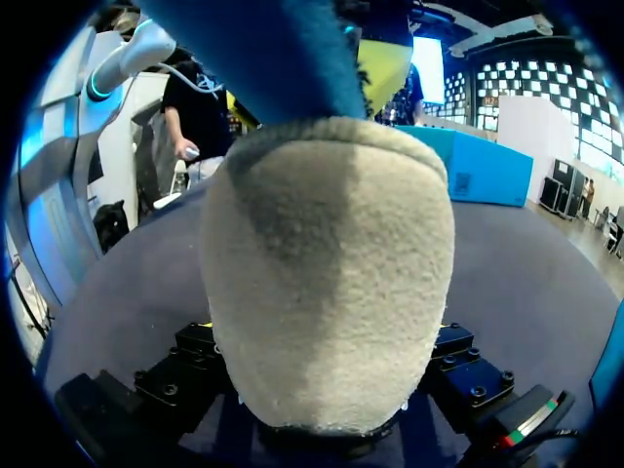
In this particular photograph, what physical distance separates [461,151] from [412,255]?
15.31 inches

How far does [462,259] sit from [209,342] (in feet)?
0.79

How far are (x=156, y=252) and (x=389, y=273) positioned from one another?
306 millimetres

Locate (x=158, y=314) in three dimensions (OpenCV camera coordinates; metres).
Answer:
(-0.151, 0.068, 0.131)

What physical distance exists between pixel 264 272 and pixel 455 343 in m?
0.07

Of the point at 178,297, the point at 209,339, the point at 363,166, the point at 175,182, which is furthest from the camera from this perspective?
the point at 175,182

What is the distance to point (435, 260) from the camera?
1.84 inches

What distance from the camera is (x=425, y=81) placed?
1.12m

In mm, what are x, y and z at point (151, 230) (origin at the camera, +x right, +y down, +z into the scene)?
(-318, -17, 276)

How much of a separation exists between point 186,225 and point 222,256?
314 mm

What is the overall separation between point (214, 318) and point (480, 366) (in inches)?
3.60

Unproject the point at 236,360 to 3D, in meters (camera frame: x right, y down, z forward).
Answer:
(-0.026, 0.035, 0.049)

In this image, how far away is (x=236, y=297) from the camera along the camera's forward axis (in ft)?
0.15

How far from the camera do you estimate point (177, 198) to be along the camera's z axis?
429 mm

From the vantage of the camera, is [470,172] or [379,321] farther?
[470,172]

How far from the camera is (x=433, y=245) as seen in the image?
0.05m

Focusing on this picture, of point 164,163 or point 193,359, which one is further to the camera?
point 164,163

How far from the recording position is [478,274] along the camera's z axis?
171 millimetres

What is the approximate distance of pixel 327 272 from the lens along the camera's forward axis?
4.2cm

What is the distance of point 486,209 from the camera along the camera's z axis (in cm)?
32.7

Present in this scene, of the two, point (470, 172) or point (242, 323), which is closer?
point (242, 323)

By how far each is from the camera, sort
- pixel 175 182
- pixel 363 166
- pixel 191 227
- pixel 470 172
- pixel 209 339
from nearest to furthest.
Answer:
pixel 363 166 → pixel 209 339 → pixel 191 227 → pixel 470 172 → pixel 175 182

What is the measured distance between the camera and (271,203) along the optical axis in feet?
0.14
